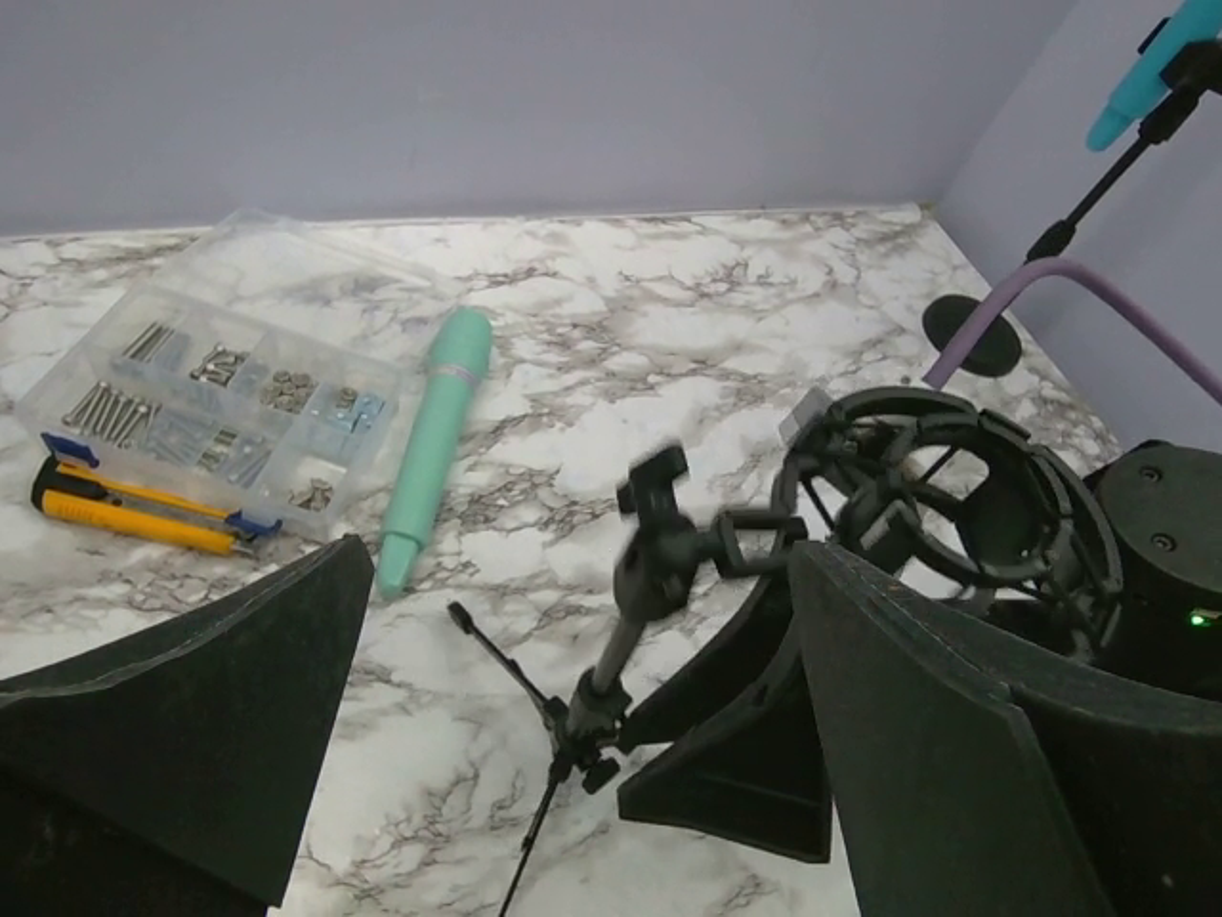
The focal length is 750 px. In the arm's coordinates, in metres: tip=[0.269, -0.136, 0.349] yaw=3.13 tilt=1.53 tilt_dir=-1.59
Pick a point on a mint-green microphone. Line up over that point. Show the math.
Mint-green microphone: pixel (461, 352)
Spot straight below the gripper: (454, 864)
Gap right in the image ~ -0.042 m
Gap up in the image ~ 0.333 m
Image right, in the arm's axes = (cos(yaw), sin(yaw)) = (cos(3.13), sin(3.13)) = (-1.000, 0.012)
Image up, in the arm's axes = (-sin(yaw), cos(yaw)) = (-0.012, -1.000)
Move = gap right * image right + gap up * image up = -0.042 * (-1.000, 0.012) + 0.333 * (-0.012, -1.000) = (0.038, -0.334) m
New position = tip + move = (0.269, -0.136) + (0.038, -0.334) = (0.307, -0.470) m
Distance to move = sqrt(0.038**2 + (-0.334)**2) = 0.336 m
Lined up to begin with (within 0.02 m)? 0.336 >= 0.02, so no
